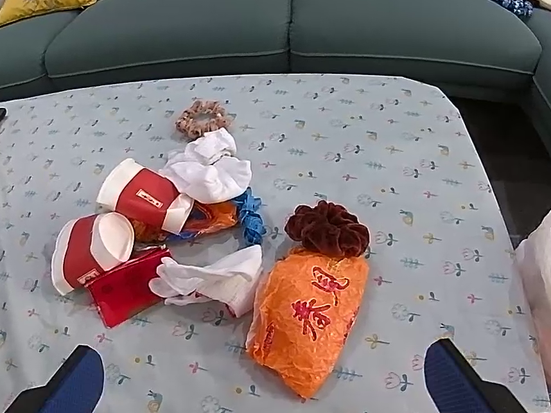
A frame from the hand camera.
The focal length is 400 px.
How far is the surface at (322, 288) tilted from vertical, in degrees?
about 75 deg

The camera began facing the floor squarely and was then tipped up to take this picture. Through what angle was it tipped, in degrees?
about 41 deg

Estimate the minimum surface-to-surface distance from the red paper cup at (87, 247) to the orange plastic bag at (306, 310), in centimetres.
about 12.8 cm

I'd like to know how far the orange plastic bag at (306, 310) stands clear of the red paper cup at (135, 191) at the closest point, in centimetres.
about 9.6 cm

